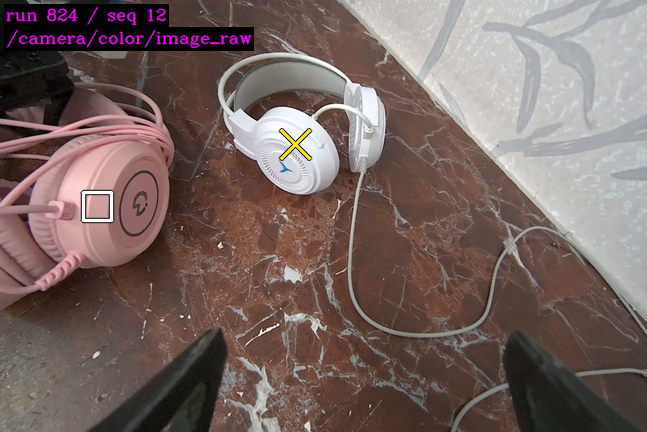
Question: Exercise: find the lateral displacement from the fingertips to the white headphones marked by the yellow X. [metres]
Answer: 0.061 m to the left.

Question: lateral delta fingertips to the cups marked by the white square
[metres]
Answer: 0.181 m to the left.

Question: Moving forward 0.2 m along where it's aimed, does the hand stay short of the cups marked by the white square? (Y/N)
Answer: N.

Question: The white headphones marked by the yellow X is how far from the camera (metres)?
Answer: 0.277 m.

